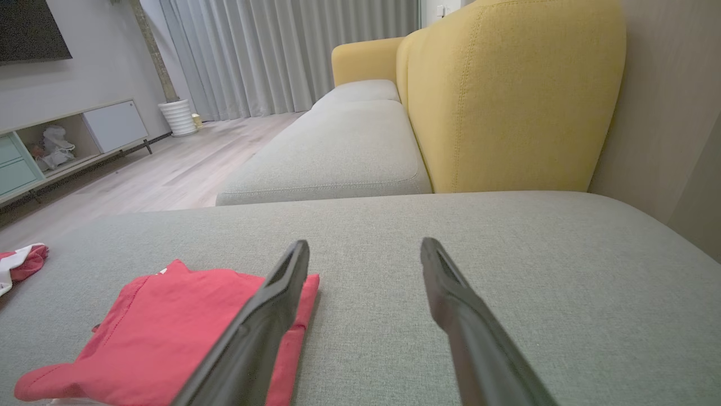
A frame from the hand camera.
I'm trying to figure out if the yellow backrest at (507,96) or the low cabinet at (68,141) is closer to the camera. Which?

The yellow backrest.

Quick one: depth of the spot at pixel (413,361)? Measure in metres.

0.228 m.

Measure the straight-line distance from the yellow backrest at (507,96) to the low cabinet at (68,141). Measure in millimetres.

3051 mm.

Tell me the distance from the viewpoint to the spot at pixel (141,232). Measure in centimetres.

47.8 cm.

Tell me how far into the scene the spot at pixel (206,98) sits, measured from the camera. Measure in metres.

3.731 m.

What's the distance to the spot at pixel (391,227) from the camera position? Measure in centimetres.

39.2 cm.

